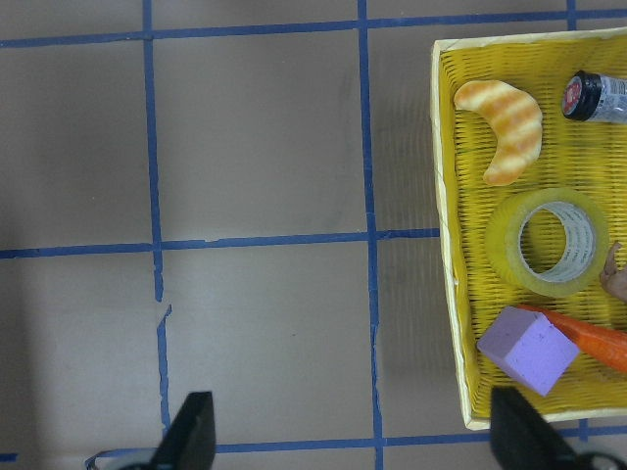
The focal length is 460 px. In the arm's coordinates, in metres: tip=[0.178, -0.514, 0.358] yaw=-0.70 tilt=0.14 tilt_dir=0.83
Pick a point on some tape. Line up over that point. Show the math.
Tape: pixel (580, 264)
Spot straight below the gripper: (327, 298)
Error right in the image ≈ 0.261 m
Error up in the image ≈ 0.033 m
Image right, in the arm's axes = (cos(yaw), sin(yaw)) = (cos(-0.70), sin(-0.70)) = (0.765, -0.644)
Image up, in the arm's axes = (-sin(yaw), cos(yaw)) = (0.644, 0.765)
Move = error right × image right + error up × image up = 0.261 × (0.765, -0.644) + 0.033 × (0.644, 0.765) = (0.221, -0.143) m
Goal = tip + move = (0.178, -0.514) + (0.221, -0.143) = (0.399, -0.657) m
Distance to move = √(0.221² + (-0.143)²) = 0.263 m
Lined up before the move (within 0.02 m)? 0.263 ≥ 0.02, so no
